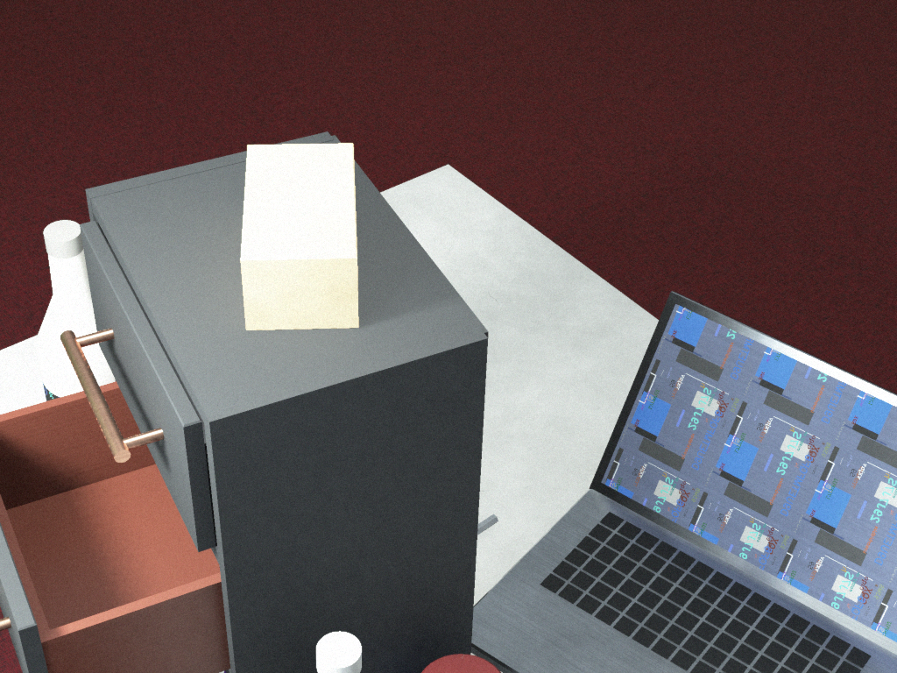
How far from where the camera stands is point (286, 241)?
959 millimetres

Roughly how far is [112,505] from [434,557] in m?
0.28

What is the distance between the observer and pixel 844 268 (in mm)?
2858

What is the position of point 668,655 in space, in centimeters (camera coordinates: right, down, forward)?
(18.5, 26.7, 128.2)

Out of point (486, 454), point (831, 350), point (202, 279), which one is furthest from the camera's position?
point (831, 350)

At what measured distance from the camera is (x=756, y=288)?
9.202ft

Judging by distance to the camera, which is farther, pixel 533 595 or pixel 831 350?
pixel 831 350

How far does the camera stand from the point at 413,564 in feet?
3.57

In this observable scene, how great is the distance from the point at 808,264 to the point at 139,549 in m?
1.94

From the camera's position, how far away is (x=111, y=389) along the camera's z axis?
1183mm

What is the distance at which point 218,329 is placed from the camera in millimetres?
983

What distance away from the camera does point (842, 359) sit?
265.8cm

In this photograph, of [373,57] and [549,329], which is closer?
[549,329]

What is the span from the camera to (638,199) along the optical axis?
301.4cm

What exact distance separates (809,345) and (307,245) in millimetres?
1875

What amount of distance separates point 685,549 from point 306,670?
1.366ft

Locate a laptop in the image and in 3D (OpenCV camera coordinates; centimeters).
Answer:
(718, 522), at (24.2, 16.7, 136.6)

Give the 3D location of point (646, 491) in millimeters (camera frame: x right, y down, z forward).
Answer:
(182, 142, 1401)
